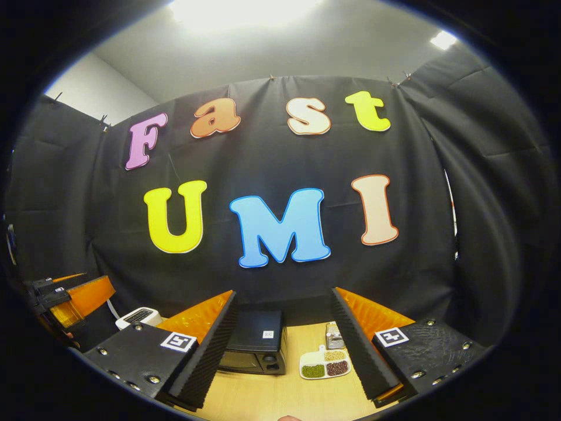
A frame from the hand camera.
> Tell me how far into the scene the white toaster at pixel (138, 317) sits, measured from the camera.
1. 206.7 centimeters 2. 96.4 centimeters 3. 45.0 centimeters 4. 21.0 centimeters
3. 45.0 centimeters
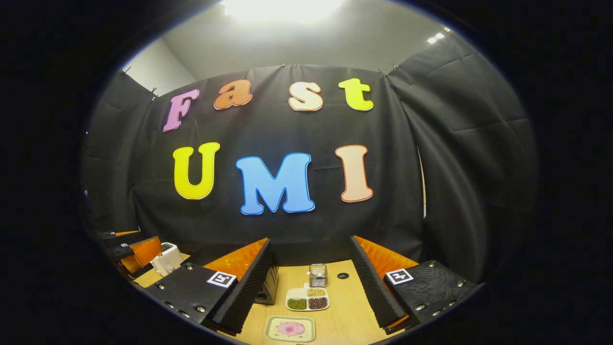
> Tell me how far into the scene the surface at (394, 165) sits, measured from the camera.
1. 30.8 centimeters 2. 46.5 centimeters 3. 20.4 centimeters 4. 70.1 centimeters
4. 70.1 centimeters
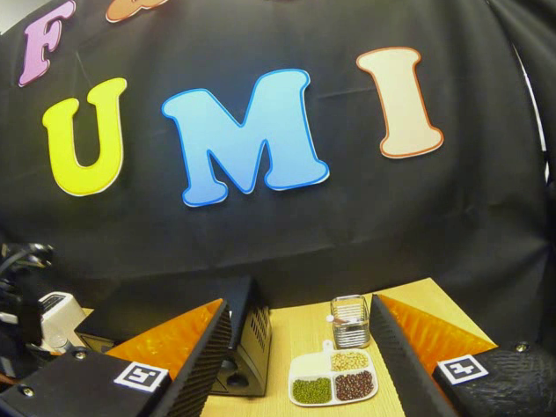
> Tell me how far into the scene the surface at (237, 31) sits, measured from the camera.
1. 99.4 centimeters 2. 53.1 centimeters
2. 53.1 centimeters
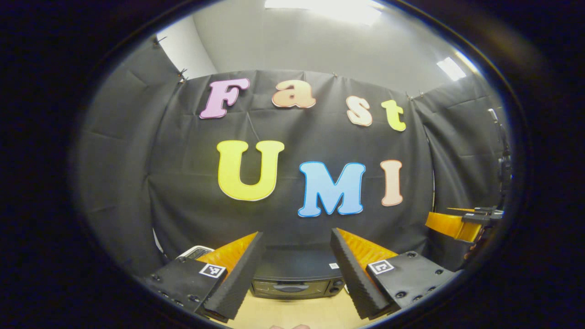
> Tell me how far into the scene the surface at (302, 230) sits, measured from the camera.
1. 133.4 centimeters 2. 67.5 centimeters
2. 67.5 centimeters
